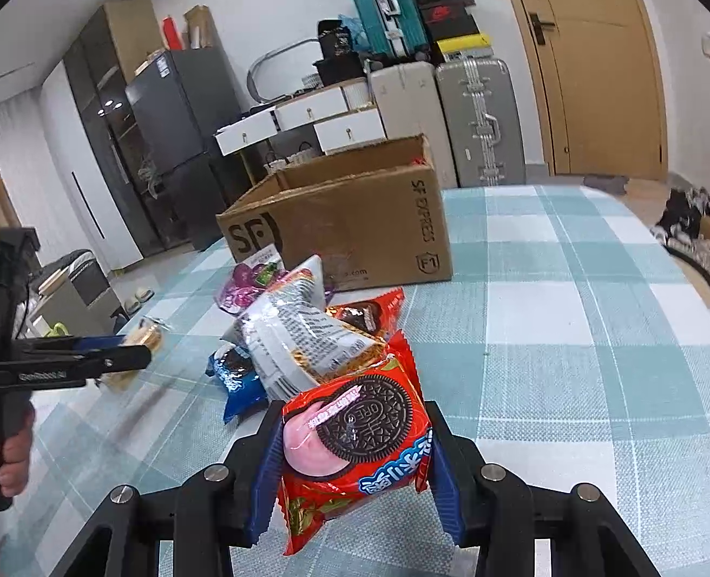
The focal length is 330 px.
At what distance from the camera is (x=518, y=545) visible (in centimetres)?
4.5

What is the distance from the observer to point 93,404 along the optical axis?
276mm

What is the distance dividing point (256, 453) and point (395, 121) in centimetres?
171.1

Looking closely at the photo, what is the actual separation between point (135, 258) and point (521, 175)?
3337 mm

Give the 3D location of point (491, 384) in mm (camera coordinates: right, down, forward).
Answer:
(79, 54, 176)

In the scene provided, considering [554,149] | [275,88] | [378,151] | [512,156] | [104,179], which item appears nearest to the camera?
[378,151]

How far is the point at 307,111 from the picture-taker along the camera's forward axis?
1611 millimetres

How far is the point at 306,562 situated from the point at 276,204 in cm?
25.6

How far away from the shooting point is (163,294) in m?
0.48

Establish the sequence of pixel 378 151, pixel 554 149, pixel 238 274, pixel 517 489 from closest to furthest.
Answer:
pixel 517 489, pixel 238 274, pixel 378 151, pixel 554 149

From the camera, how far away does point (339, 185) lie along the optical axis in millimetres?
251

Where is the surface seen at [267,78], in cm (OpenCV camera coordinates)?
(-61.3, -152.1, 197.9)

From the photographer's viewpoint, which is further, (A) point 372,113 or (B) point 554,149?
(B) point 554,149

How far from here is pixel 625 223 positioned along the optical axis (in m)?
0.28

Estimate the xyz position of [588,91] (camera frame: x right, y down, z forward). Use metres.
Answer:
(1.463, -1.317, 1.447)

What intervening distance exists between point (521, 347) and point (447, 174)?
5.199 feet

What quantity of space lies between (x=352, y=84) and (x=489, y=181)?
86.0cm

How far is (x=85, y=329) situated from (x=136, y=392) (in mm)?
1256

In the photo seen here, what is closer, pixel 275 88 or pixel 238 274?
pixel 238 274

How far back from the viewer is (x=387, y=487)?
86 millimetres

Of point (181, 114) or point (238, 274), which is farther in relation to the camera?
point (181, 114)

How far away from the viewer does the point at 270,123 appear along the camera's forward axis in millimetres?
1668

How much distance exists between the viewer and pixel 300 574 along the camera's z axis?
0.354 feet
